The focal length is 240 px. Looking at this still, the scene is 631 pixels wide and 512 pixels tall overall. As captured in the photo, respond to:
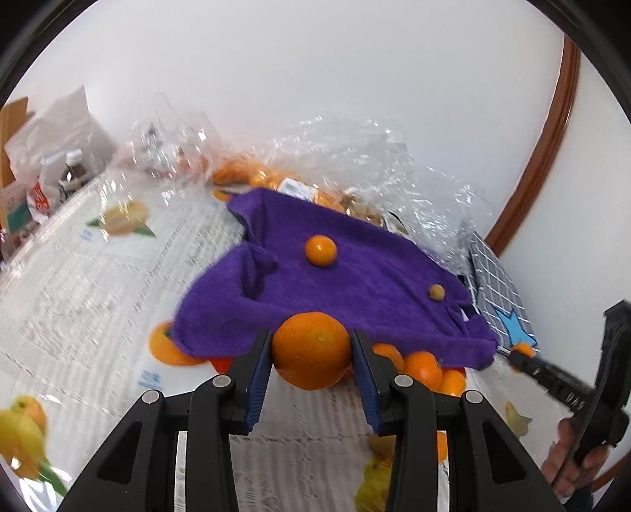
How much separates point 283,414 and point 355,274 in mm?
193

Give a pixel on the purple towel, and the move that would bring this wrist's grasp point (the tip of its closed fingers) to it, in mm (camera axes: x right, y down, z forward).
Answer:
[355, 284], offset (50, -23, 146)

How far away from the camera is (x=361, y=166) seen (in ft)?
1.371

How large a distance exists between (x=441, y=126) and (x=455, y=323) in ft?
1.443

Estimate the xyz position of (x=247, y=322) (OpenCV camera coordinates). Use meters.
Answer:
(-0.042, 0.031, 0.151)

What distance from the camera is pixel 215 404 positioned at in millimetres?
63

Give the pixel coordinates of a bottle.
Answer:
(75, 173)

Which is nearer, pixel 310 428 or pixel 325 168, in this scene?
pixel 310 428

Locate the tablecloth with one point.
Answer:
[99,284]

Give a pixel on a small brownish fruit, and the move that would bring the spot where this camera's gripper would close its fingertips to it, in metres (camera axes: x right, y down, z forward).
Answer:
[437, 292], offset (0.183, -0.008, 0.191)

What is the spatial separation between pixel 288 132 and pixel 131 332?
38.0cm

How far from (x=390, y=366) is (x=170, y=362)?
13.1 centimetres

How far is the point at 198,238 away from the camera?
0.233 m

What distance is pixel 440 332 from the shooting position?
27.2 cm

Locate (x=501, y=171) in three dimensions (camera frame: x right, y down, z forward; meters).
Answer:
(0.554, -0.298, 0.499)

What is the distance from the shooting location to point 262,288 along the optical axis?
213mm

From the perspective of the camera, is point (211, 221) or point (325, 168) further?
point (325, 168)

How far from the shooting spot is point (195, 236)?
0.768 feet

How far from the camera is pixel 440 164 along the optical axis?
486mm

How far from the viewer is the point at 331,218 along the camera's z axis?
335 millimetres

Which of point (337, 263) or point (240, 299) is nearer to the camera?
point (240, 299)
